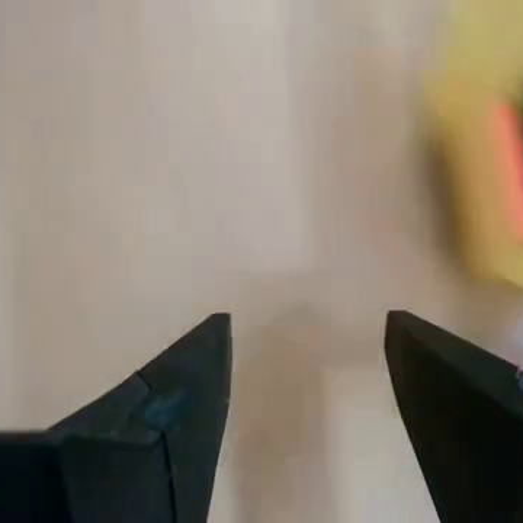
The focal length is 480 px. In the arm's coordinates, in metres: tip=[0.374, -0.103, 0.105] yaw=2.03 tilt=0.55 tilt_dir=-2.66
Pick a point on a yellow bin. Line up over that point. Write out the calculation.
Yellow bin: at (512, 37)
Going straight down, the gripper lands at: (288, 351)
Error right in the image ≈ 0.111 m
Error up in the image ≈ 0.150 m
Image right, in the arm's axes = (cos(yaw), sin(yaw)) = (cos(2.03), sin(2.03)) = (-0.443, 0.896)
Image up, in the arm's axes = (-sin(yaw), cos(yaw)) = (-0.896, -0.443)
Move = error right × image right + error up × image up = 0.111 × (-0.443, 0.896) + 0.150 × (-0.896, -0.443) = (-0.184, 0.033) m
Target = tip + move = (0.374, -0.103) + (-0.184, 0.033) = (0.190, -0.070) m
Distance to move = √((-0.184)² + 0.033²) = 0.187 m
Lined up before moving (within 0.02 m)? 0.187 ≥ 0.02, so no
